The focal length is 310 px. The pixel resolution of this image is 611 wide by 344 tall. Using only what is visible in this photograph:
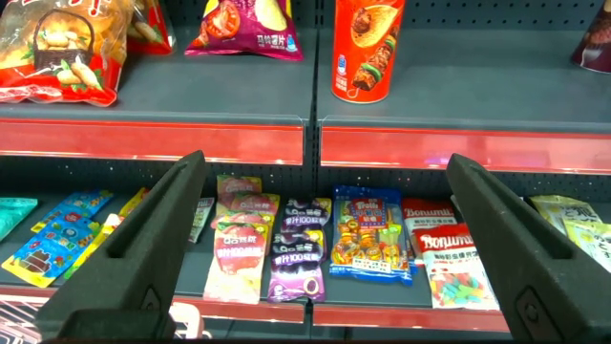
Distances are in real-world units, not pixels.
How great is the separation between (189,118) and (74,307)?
27.3 centimetres

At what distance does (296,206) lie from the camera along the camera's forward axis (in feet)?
2.421

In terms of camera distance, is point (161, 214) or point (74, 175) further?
point (74, 175)

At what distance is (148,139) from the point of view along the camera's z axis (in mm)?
321

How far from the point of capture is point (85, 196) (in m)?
0.769

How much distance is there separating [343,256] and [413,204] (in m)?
0.243

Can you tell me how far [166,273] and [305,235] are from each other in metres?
0.599

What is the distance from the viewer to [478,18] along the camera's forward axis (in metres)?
0.504

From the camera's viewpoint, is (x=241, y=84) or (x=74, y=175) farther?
(x=74, y=175)

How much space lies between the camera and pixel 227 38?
415mm

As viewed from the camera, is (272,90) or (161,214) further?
(272,90)

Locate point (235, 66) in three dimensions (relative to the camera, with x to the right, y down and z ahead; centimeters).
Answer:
(-9.6, -14.9, 40.9)

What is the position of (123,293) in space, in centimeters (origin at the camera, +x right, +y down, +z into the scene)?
(-4.0, 2.5, 6.7)

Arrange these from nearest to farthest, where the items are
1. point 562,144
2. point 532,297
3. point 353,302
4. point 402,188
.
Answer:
1. point 532,297
2. point 562,144
3. point 353,302
4. point 402,188

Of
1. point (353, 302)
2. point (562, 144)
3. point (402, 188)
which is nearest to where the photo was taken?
point (562, 144)

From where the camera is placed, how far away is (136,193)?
790 mm

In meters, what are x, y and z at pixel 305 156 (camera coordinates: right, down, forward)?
(-0.002, -0.023, 0.322)

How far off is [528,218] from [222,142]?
0.273 metres

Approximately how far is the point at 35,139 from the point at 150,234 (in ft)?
1.160

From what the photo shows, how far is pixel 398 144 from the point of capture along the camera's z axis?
30.4 cm

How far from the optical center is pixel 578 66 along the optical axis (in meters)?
0.407

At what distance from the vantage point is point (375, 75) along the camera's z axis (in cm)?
31.6
